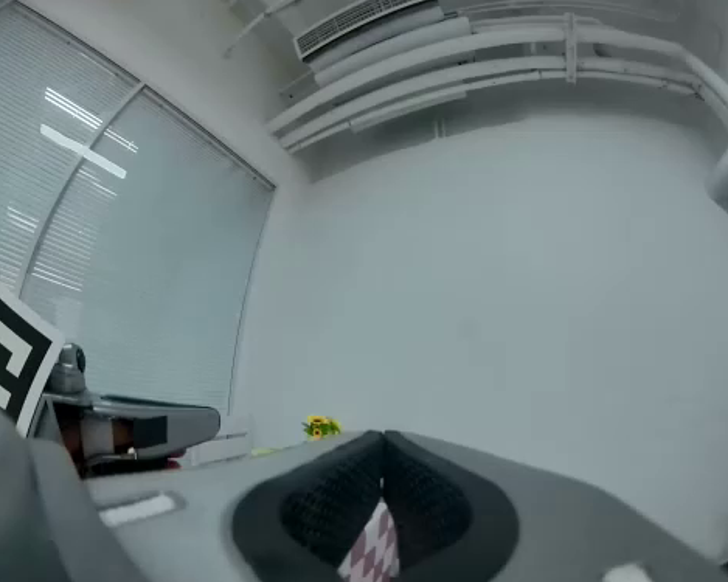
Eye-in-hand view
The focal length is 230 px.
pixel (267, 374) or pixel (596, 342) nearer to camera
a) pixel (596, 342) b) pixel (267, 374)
a
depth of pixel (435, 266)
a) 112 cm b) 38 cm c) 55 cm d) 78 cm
a
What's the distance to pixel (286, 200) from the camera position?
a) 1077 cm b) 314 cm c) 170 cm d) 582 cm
c
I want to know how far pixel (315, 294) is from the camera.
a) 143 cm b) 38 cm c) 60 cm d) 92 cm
a
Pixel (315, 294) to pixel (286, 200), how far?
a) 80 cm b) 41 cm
a
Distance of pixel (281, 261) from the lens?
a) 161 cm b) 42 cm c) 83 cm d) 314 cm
a
